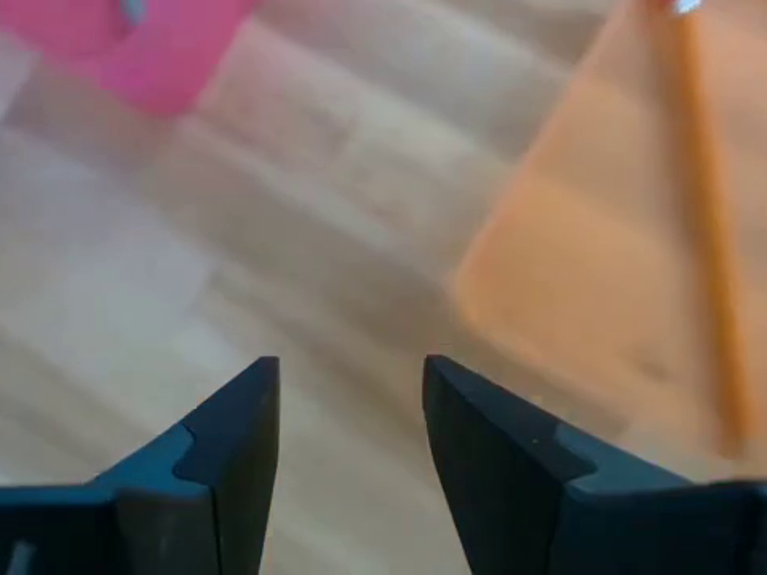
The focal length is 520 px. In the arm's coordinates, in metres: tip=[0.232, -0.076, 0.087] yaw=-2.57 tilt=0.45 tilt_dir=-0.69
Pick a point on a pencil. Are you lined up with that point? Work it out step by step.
Pencil: at (708, 224)
Spot straight below the gripper: (374, 352)
Gap right in the image ≈ 0.128 m
Gap up in the image ≈ 0.050 m
Image right, in the arm's axes = (cos(yaw), sin(yaw)) = (cos(-2.57), sin(-2.57)) = (-0.841, -0.541)
Image up, in the arm's axes = (-sin(yaw), cos(yaw)) = (0.541, -0.841)
Move = gap right * image right + gap up * image up = 0.128 * (-0.841, -0.541) + 0.050 * (0.541, -0.841) = (-0.081, -0.111) m
Target = tip + move = (0.232, -0.076) + (-0.081, -0.111) = (0.151, -0.187) m
Length of the move = sqrt((-0.081)^2 + (-0.111)^2) = 0.137 m
Lined up (within 0.02 m)? 0.137 >= 0.02, so no
